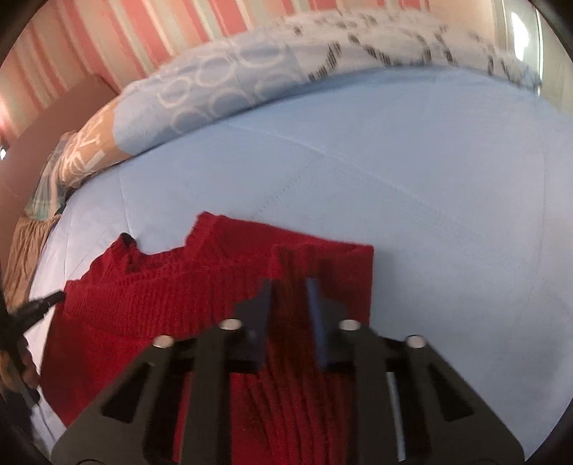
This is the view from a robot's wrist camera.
The distance from the camera to the spot at x=445, y=311 comes out to 11.7 centimeters.
The distance from the camera to the spot at x=389, y=289 comes out to 14.1 centimeters.
The distance from the camera to the spot at x=428, y=244 comes out to 14.8 centimeters.
The distance from the camera to the spot at x=316, y=92 comes out to 34.8 centimeters.
The distance from the camera to the spot at x=202, y=58 comes out to 35.0 centimeters.
The distance from the camera to the spot at x=398, y=234 comes out to 16.2 centimeters.
The spot at x=137, y=278 is at a depth of 19.3 centimeters.
The real-world distance between the spot at x=398, y=234 and the spot at x=202, y=58 is approximately 50.2 centimeters.
